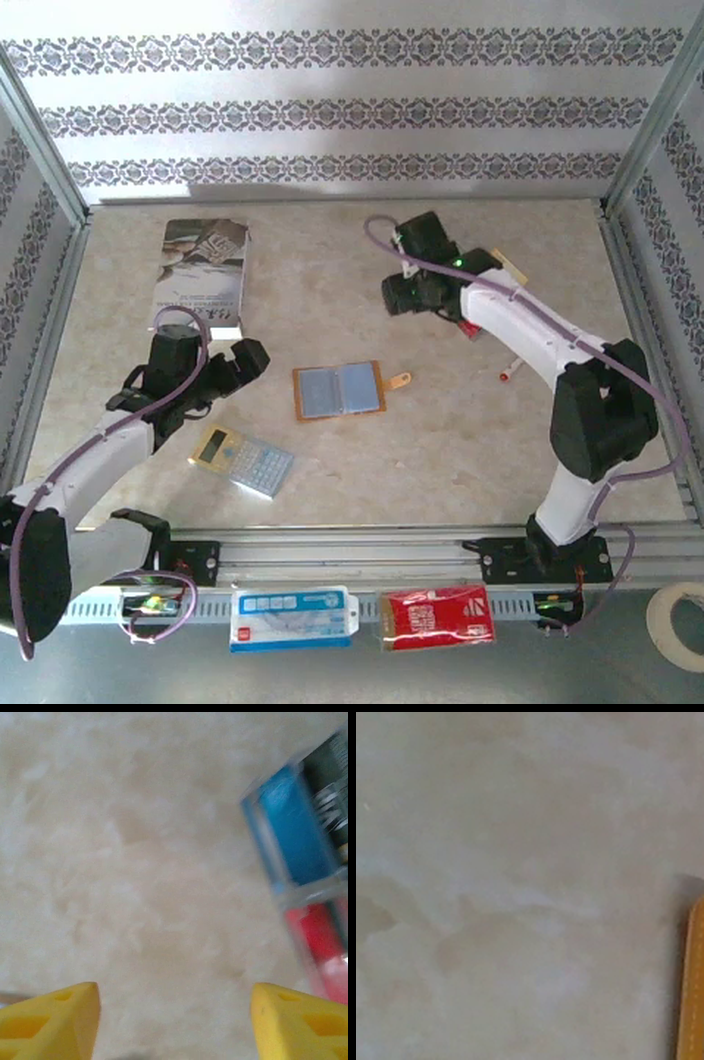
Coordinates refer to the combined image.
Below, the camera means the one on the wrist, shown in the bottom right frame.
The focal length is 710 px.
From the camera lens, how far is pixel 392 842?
175 millimetres

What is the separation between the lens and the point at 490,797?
0.19m

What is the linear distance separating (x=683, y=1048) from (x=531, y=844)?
74 millimetres

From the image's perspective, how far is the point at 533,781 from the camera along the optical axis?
0.19m

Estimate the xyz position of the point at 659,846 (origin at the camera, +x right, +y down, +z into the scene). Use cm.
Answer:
(3.9, -1.2, 21.2)

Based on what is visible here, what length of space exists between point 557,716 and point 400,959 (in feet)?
0.25

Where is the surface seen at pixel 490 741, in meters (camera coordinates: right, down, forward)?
(-0.010, -0.037, 0.186)

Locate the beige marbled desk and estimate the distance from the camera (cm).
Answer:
(540,750), 19.3 cm

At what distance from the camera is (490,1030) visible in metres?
0.19

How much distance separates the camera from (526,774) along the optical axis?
191 mm

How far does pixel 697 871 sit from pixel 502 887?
67mm

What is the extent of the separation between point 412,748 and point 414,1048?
0.07 metres

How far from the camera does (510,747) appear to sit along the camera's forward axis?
0.620ft

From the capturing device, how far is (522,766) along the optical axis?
19.1 centimetres

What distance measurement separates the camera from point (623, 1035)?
0.20 meters

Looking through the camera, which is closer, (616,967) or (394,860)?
(394,860)
